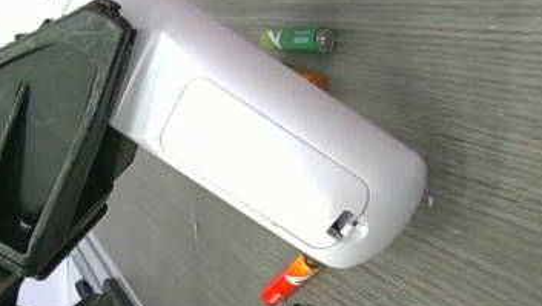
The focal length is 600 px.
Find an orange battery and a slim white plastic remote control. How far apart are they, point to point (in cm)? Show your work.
Orange battery: pixel (292, 283), depth ≈ 25.4 cm
Slim white plastic remote control: pixel (211, 103), depth ≈ 16.7 cm
Gap in the image plane ≈ 6.6 cm
Depth gap = 25.4 - 16.7 = 8.7 cm
Distance = √(gap in the image plane² + depth gap²) = √(6.6² + 8.7²) = 10.9 cm
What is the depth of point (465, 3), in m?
0.171
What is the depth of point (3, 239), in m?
0.185
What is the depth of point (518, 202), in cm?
15.9
